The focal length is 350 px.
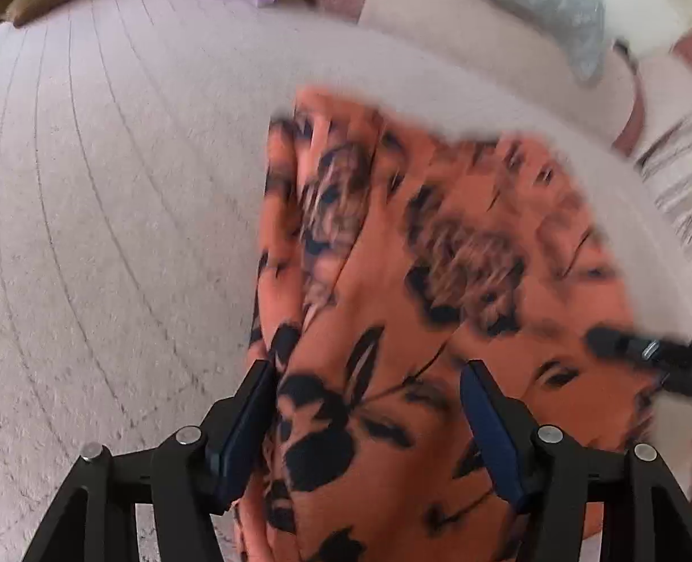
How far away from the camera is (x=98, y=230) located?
148 millimetres

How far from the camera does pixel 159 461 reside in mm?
63

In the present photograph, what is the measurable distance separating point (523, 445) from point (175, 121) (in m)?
0.26

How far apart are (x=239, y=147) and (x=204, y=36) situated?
20.0 centimetres

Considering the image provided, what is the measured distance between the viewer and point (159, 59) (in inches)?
9.32

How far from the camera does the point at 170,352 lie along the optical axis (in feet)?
0.44

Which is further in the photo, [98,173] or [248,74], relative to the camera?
[248,74]

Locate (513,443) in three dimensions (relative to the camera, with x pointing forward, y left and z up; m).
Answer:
(0.070, -0.039, -0.039)

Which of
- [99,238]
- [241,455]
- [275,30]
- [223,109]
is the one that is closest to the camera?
[241,455]

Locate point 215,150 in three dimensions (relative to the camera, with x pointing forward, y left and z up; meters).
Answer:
(0.203, 0.084, 0.082)

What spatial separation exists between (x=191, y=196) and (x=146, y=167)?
0.04 m

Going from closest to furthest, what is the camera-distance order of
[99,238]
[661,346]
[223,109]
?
[661,346] → [99,238] → [223,109]

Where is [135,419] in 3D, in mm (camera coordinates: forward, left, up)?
(115, 86, -55)

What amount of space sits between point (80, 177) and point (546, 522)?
0.25 meters

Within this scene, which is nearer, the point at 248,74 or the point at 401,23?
the point at 248,74

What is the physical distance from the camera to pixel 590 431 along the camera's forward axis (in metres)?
0.13

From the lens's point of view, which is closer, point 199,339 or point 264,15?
point 199,339

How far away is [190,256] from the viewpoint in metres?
0.16

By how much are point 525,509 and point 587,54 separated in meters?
0.70

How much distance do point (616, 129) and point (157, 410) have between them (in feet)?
2.84

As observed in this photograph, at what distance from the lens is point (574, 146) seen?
491 mm

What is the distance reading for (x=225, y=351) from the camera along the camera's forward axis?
14.5 centimetres

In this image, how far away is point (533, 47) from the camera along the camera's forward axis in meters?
0.45
